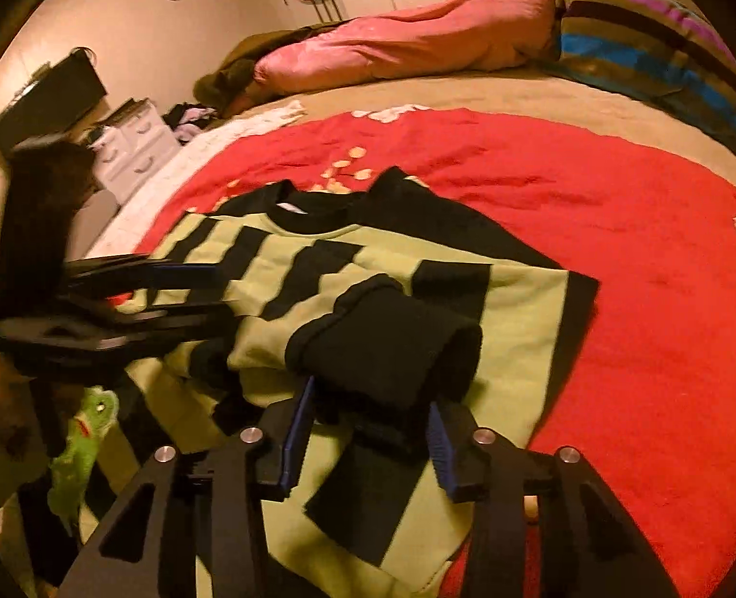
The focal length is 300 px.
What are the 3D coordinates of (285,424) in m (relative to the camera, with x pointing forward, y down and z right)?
(0.083, 0.038, -0.025)

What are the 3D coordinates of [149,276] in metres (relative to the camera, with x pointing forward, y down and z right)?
(0.163, -0.016, -0.150)

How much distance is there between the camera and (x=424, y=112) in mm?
311

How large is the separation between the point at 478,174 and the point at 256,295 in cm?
19.8

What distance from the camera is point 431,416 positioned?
9.6 cm

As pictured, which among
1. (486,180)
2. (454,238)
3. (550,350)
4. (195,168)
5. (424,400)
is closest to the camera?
(424,400)

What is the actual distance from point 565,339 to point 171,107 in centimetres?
248.2

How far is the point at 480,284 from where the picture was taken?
15.3cm

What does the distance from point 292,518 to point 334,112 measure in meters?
0.59

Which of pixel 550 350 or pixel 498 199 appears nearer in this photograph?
pixel 550 350

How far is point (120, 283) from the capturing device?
14.7 cm

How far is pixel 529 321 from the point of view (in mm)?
135

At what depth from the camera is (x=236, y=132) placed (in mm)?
634

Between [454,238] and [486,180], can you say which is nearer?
[454,238]

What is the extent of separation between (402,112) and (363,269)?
27.2cm

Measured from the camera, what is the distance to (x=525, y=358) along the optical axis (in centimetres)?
12.5

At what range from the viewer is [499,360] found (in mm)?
130

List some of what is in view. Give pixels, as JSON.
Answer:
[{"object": "red plush blanket", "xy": [637, 258]}]
